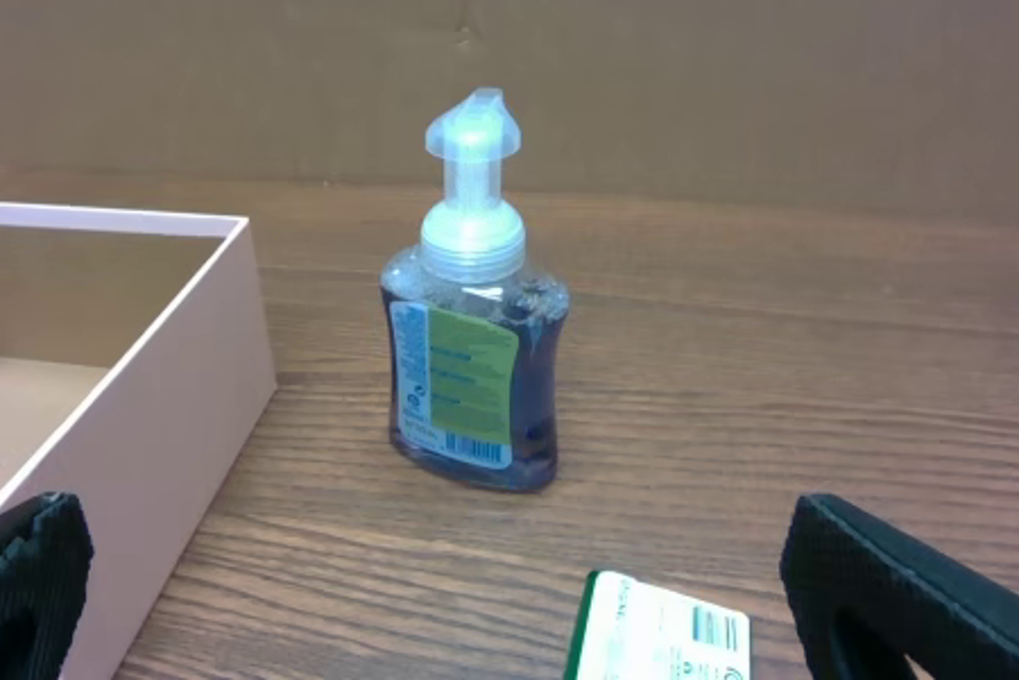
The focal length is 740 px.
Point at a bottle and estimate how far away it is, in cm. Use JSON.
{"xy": [474, 307], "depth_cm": 29.3}
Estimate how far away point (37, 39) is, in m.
0.641
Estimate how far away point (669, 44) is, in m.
0.547
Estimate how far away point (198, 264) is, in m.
0.371
